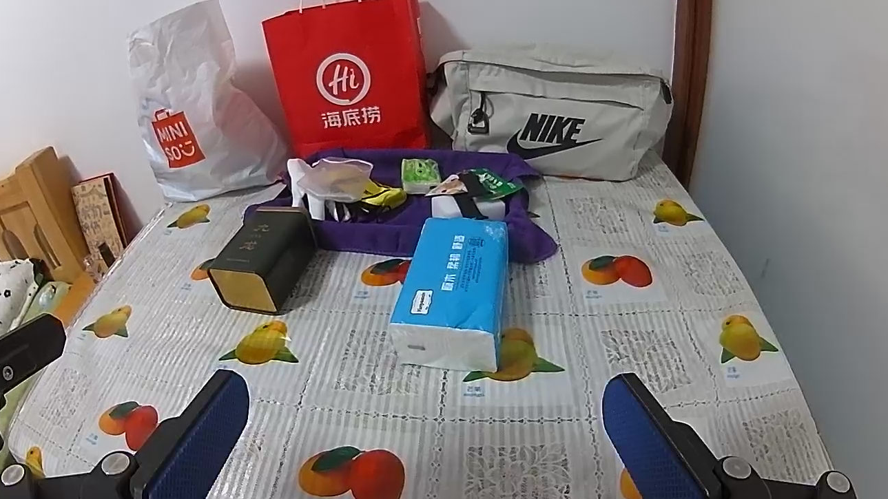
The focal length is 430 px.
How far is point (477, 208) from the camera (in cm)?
50.0
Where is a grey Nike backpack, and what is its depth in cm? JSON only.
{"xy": [576, 115], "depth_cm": 56.4}
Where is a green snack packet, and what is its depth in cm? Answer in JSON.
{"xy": [419, 171], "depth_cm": 58.8}
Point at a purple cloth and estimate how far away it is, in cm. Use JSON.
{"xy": [392, 234], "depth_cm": 48.9}
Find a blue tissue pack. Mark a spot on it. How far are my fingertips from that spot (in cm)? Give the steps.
Where the fingertips would meet: pixel (430, 370), depth: about 12.9 cm
Blue tissue pack: pixel (446, 321), depth: about 33.9 cm
Forward = object depth - fingertip depth = 33.9 - 12.9 = 21.0 cm
Right of the fingertips: about 1.4 cm
Down from the fingertips: about 1.8 cm
Straight-line distance = sqrt(forward^2 + right^2 + down^2) = sqrt(21.0^2 + 1.4^2 + 1.8^2) = 21.1 cm
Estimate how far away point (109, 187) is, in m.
0.823
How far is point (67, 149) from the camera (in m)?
0.780
